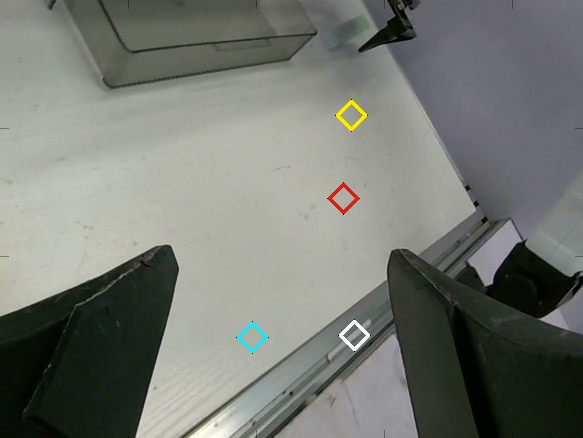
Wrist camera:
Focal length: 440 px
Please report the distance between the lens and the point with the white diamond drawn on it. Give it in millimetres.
~421 millimeters
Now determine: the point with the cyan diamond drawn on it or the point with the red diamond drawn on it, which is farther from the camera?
the point with the red diamond drawn on it
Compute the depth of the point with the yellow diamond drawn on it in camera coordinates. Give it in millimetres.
~553 millimeters
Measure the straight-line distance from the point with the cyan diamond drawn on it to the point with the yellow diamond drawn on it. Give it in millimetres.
~323 millimeters
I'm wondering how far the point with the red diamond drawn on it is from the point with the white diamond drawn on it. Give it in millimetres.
~149 millimeters
